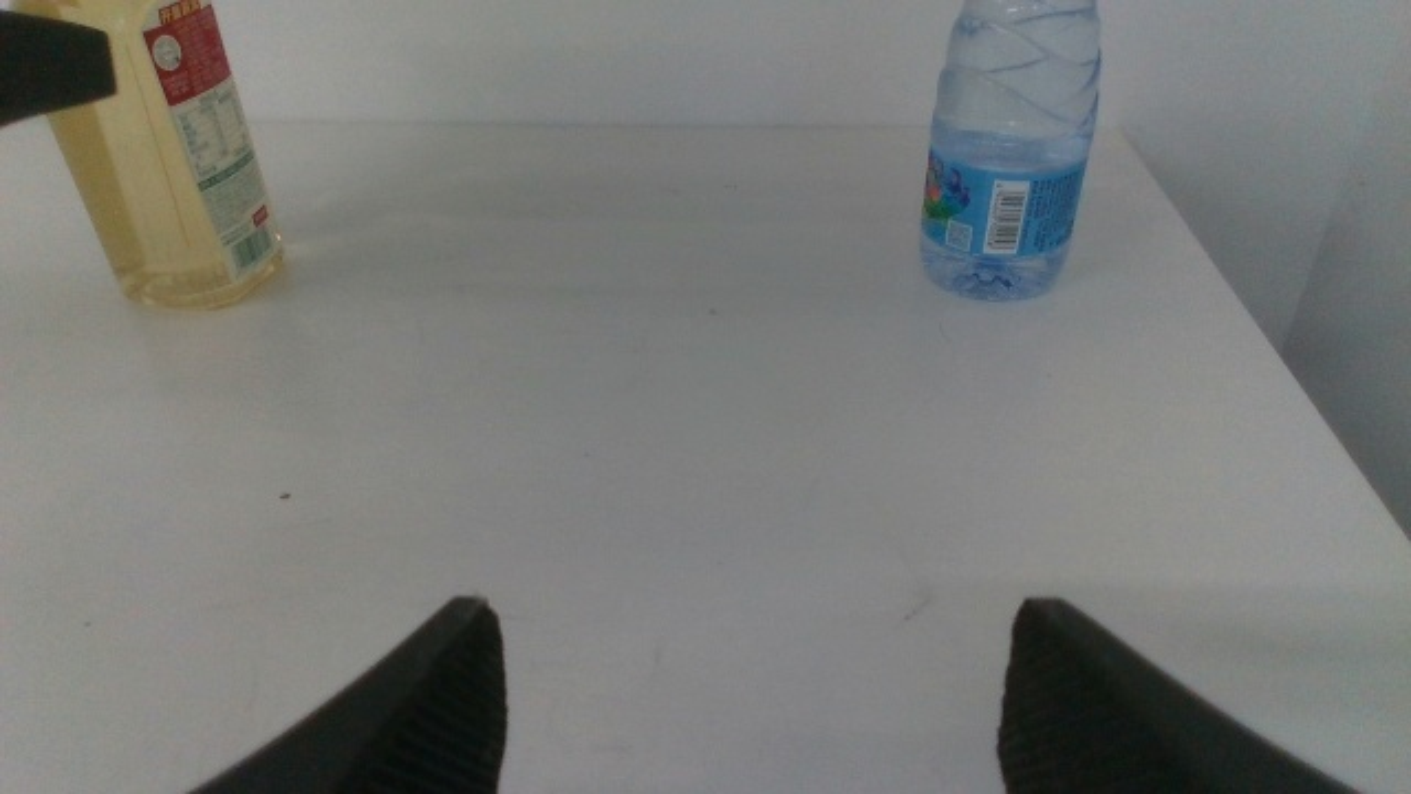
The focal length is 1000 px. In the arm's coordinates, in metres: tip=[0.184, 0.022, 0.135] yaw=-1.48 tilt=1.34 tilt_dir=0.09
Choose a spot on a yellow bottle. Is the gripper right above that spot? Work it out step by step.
Yellow bottle: at (173, 166)
Going straight down, the gripper lands: below the image
Error right in the image ~ -0.224 m
Error up in the image ~ 0.308 m
Image right, in the arm's axes = (cos(yaw), sin(yaw)) = (cos(-1.48), sin(-1.48)) = (0.091, -0.996)
Image up, in the arm's axes = (-sin(yaw), cos(yaw)) = (0.996, 0.091)
Move = error right * image right + error up * image up = -0.224 * (0.091, -0.996) + 0.308 * (0.996, 0.091) = (0.286, 0.251) m
Target = tip + move = (0.184, 0.022) + (0.286, 0.251) = (0.470, 0.273) m
Distance to move = sqrt(0.286**2 + 0.251**2) = 0.381 m
Lined up (within 0.02 m)? 0.381 >= 0.02, so no
